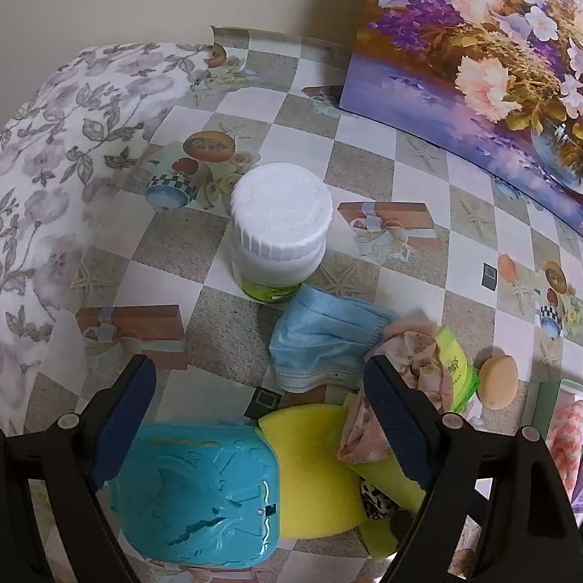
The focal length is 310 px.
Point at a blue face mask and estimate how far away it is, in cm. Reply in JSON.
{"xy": [324, 336], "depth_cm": 19.3}
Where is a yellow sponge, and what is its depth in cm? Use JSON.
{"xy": [318, 500], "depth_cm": 15.5}
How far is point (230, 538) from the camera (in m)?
0.105
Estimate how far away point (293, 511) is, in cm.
15.3
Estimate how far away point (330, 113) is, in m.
0.302
